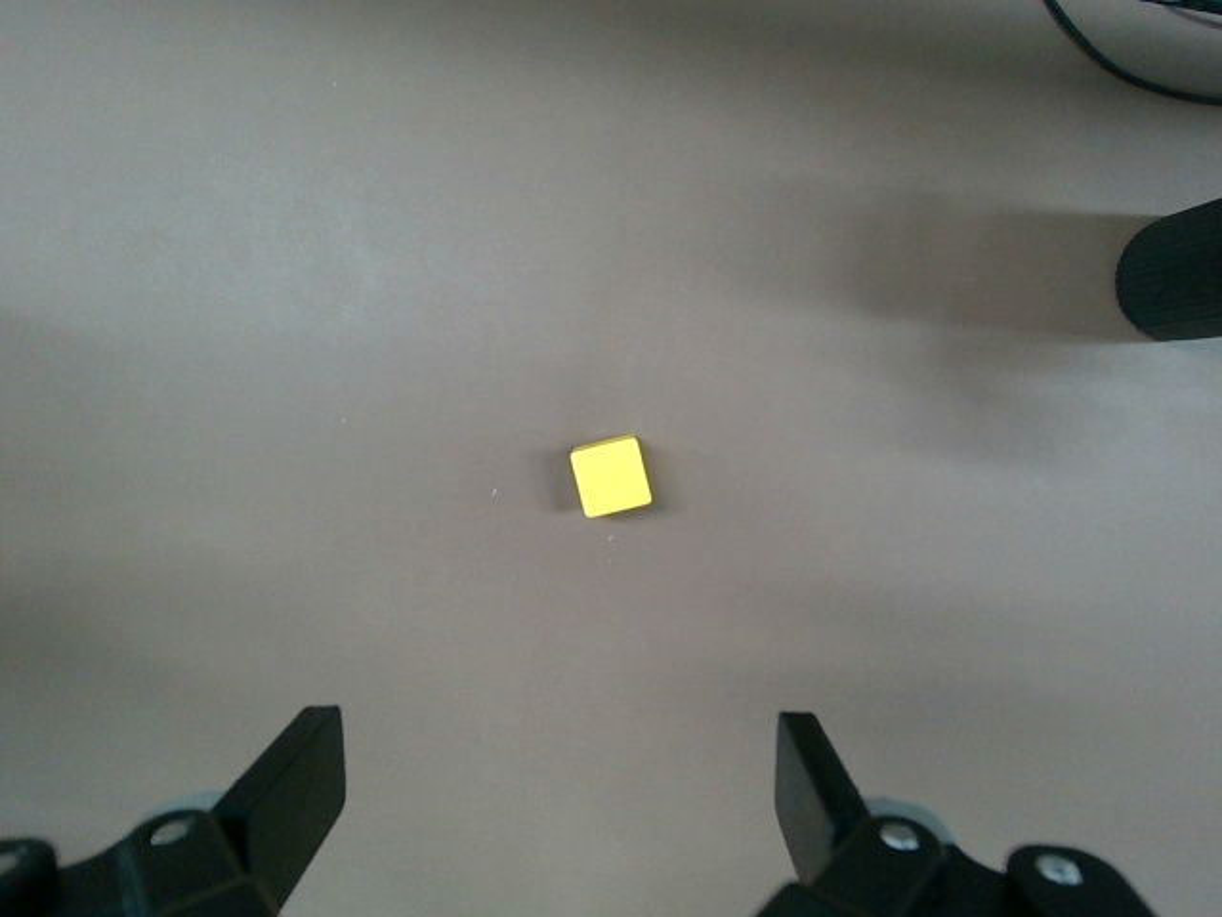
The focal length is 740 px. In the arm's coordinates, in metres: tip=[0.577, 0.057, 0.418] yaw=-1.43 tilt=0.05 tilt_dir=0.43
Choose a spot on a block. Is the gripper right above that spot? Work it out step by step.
Block: pixel (611, 476)
Where the gripper would land: (604, 509)
Error right in the picture ~ 0.005 m
Error up in the picture ~ 0.024 m
Picture right, in the arm's axes = (cos(yaw), sin(yaw)) = (cos(-1.43), sin(-1.43)) = (0.140, -0.990)
Picture up, in the arm's axes = (-sin(yaw), cos(yaw)) = (0.990, 0.140)
Move = error right * picture right + error up * picture up = 0.005 * (0.140, -0.990) + 0.024 * (0.990, 0.140) = (0.024, -0.002) m
Target = tip + move = (0.577, 0.057) + (0.024, -0.002) = (0.601, 0.055) m
Length of the move = sqrt(0.024**2 + (-0.002)**2) = 0.024 m
Lined up (within 0.02 m)? 0.024 >= 0.02, so no
